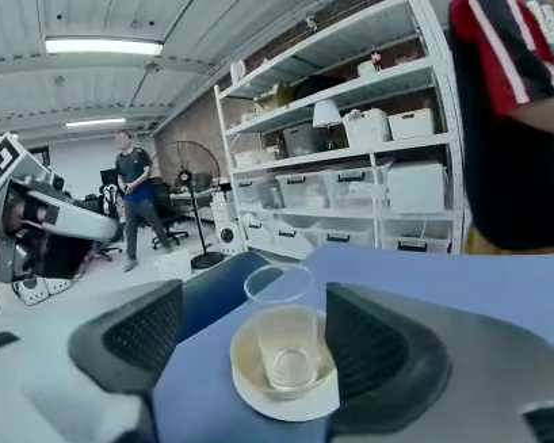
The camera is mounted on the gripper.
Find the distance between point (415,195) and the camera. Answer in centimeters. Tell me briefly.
Point (415,195) lies at roughly 101 centimeters from the camera.
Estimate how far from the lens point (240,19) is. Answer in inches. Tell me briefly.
The range from the camera to point (240,19) is 65 inches.
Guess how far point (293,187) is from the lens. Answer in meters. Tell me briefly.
The range from the camera to point (293,187) is 1.61 meters.
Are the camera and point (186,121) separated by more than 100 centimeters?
Yes
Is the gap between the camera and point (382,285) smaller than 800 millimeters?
Yes
